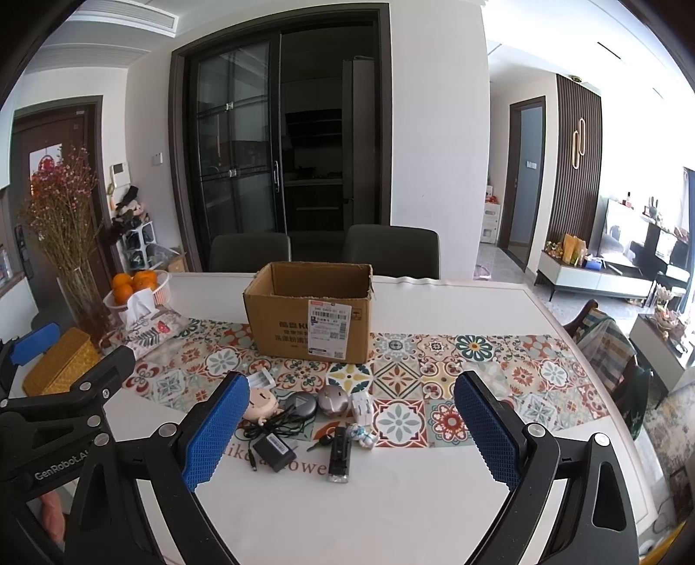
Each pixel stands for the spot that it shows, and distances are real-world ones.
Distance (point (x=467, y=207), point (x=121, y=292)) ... 5.8 ft
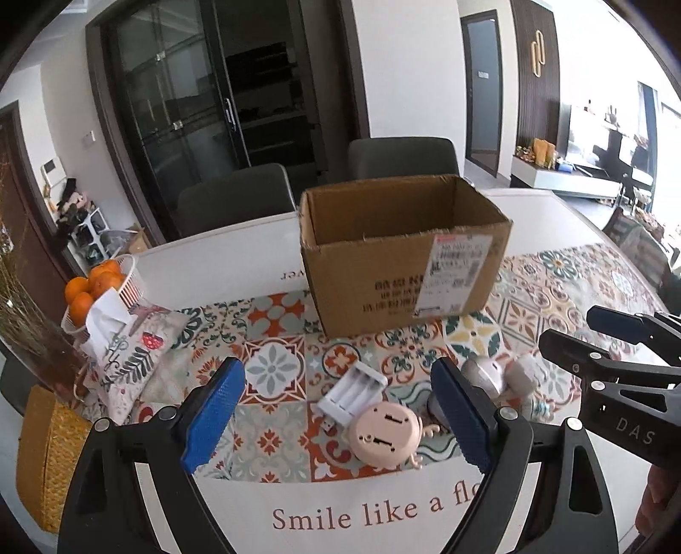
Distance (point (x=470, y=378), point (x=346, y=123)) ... 5.2 ft
